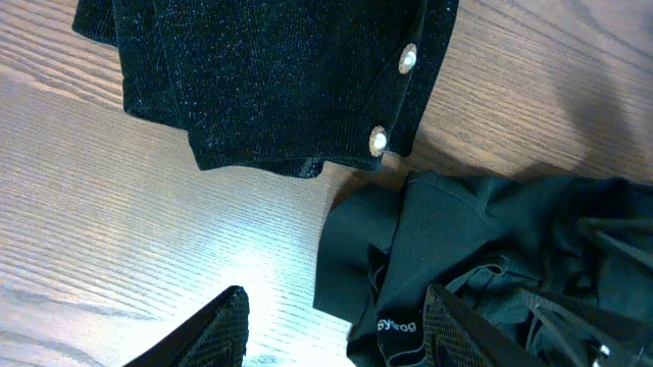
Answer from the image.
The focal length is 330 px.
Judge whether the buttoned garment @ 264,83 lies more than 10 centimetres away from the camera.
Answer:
yep
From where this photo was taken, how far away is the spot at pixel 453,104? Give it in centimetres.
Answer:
32.6 centimetres
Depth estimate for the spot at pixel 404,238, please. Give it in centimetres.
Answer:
26.2 centimetres
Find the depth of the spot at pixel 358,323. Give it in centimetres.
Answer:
30.8 centimetres
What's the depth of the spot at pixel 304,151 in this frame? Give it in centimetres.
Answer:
25.8 centimetres
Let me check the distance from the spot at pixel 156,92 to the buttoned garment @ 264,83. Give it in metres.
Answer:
0.087 metres
